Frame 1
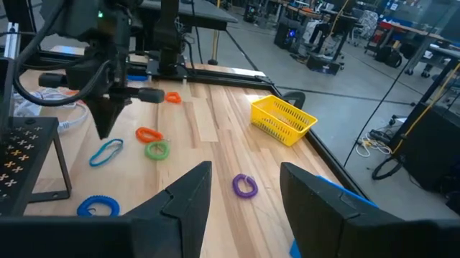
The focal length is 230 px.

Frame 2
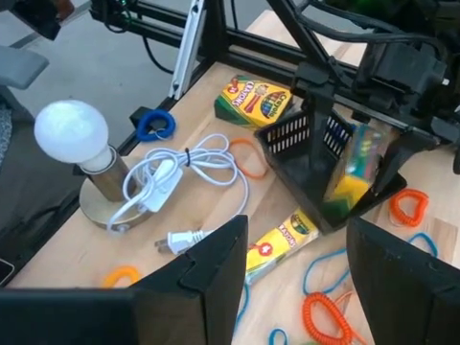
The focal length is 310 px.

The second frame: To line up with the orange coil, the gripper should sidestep right.
